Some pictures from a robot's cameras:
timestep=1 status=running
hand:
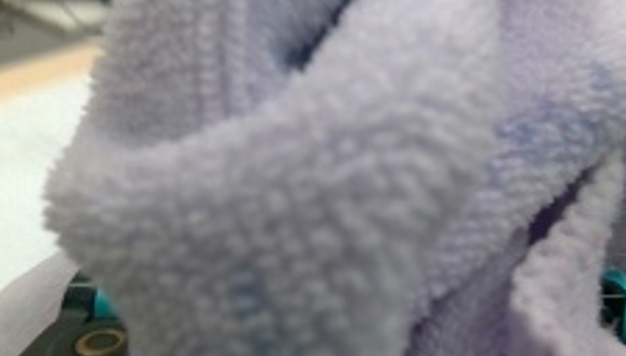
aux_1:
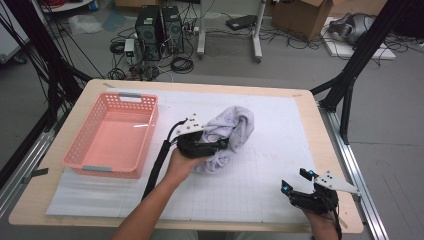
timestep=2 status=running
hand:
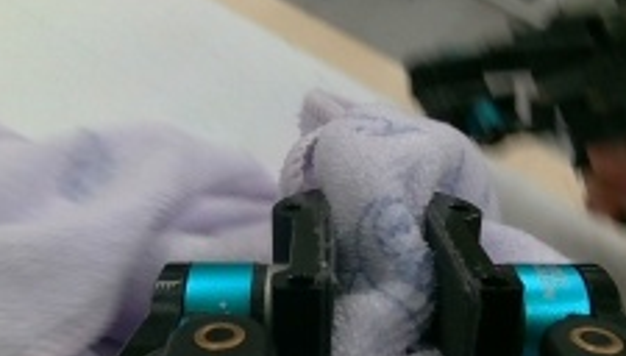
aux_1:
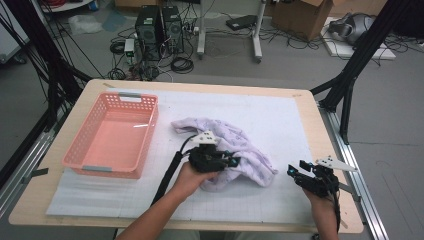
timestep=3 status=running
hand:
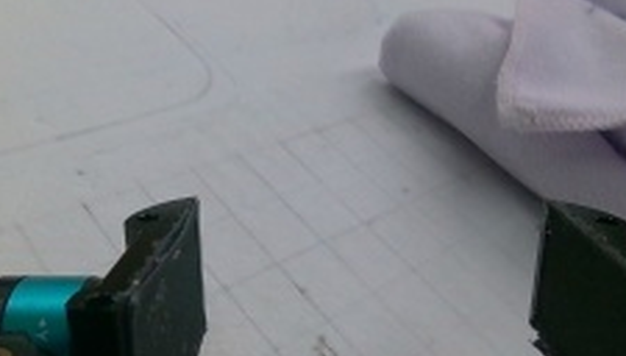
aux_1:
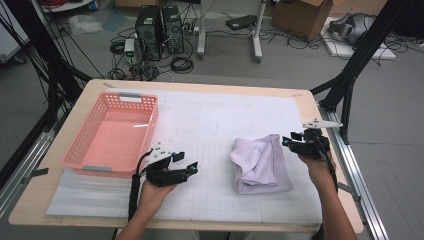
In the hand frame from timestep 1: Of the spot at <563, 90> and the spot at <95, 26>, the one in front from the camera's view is the spot at <563, 90>.
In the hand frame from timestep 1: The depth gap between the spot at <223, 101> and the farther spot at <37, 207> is 252 millimetres.
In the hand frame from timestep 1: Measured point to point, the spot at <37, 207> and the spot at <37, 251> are 35 millimetres apart.
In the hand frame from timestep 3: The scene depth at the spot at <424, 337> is 178 millimetres.
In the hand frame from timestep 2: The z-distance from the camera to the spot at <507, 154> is 415 millimetres.
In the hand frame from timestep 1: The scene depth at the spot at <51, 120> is 380 millimetres.
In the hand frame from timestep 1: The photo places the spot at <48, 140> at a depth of 360 millimetres.
